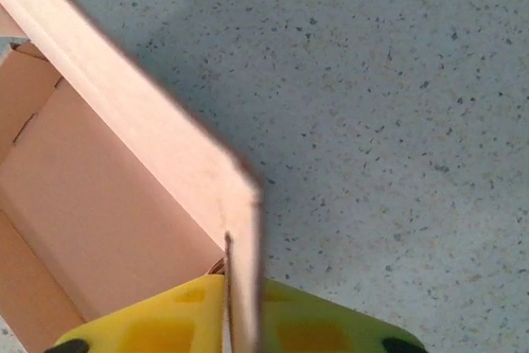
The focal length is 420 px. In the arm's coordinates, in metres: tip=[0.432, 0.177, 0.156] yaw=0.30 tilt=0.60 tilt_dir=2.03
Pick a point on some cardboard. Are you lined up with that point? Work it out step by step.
Cardboard: pixel (74, 178)
Going straight down, the gripper lands at: (260, 234)
Gap right in the picture ~ -0.109 m
Gap up in the picture ~ 0.033 m
Picture right, in the arm's axes = (cos(yaw), sin(yaw)) = (cos(0.30), sin(0.30)) = (0.955, 0.296)
Picture up, in the arm's axes = (-sin(yaw), cos(yaw)) = (-0.296, 0.955)
Move = gap right * picture right + gap up * picture up = -0.109 * (0.955, 0.296) + 0.033 * (-0.296, 0.955) = (-0.114, -0.001) m
New position = tip + move = (0.432, 0.177) + (-0.114, -0.001) = (0.318, 0.176) m
Length of the move = sqrt((-0.114)**2 + (-0.001)**2) = 0.114 m
Lined up (within 0.02 m)? 0.114 >= 0.02, so no
